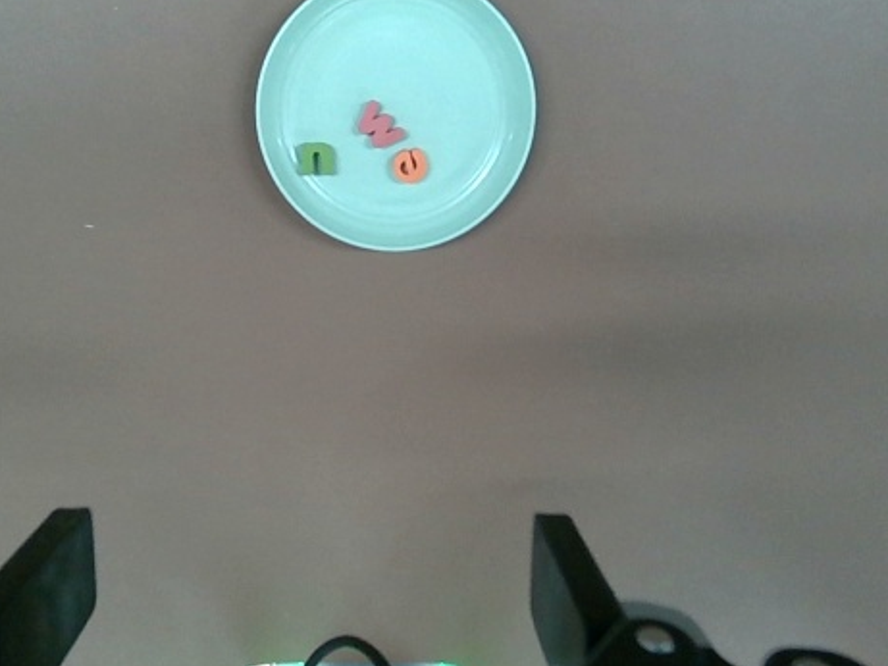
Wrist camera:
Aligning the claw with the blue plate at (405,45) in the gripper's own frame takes 4.1 cm right and 16.9 cm up.
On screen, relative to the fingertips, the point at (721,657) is lower.
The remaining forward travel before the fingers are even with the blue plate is 39.2 cm.
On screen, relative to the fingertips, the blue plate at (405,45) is higher.
